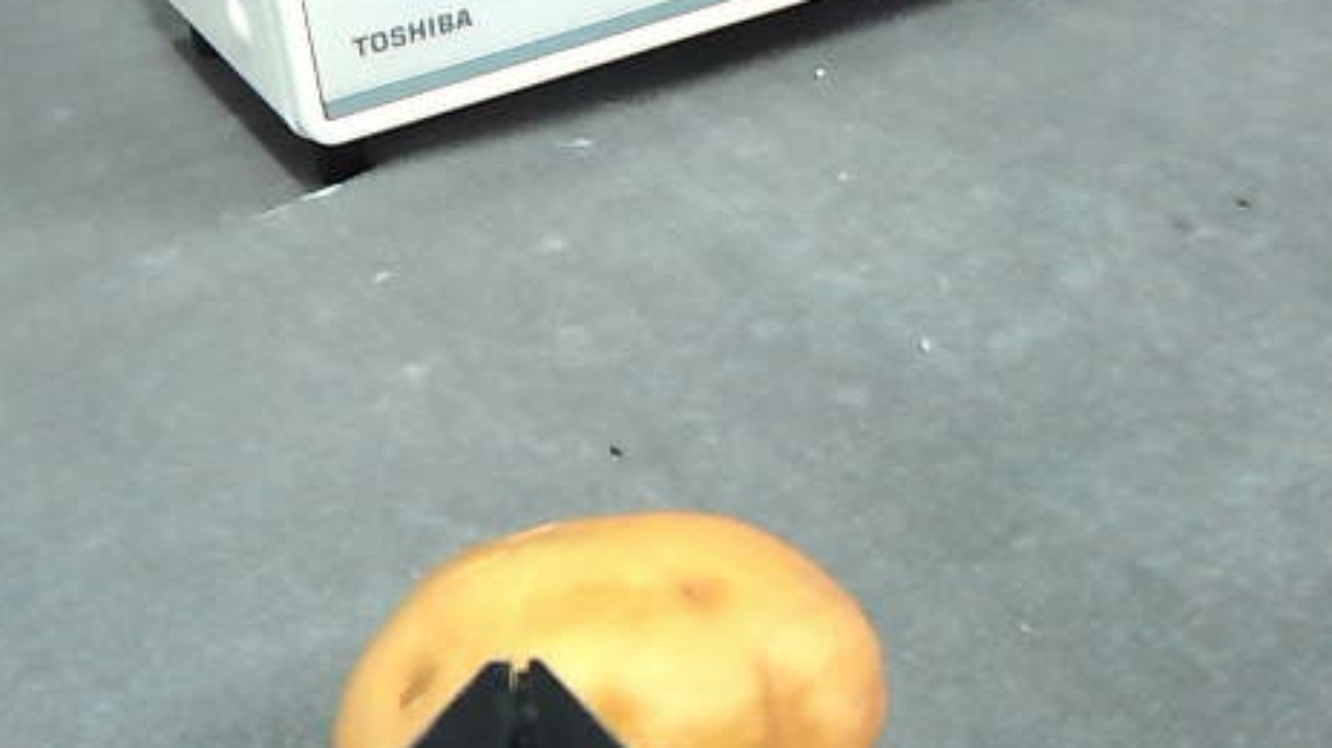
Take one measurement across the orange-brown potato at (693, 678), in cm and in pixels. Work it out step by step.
Physical span ≈ 8.5 cm
Edge pixels: (368, 642), (886, 700)
Span in pixels = √((886 - 368)² + (700 - 642)²) = 521 px
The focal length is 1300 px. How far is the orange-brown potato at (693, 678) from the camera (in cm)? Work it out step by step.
Depth = focal length · physical span / span in pixels = 1300 · 8.5 / 521 = 21.2 cm
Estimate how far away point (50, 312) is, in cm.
40.4
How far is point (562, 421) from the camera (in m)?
0.339
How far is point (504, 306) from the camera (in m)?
0.383
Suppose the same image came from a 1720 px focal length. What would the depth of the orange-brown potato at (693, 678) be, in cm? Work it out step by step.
Depth = focal length · physical span / span in pixels = 1720 · 8.5 / 521 = 28.1 cm
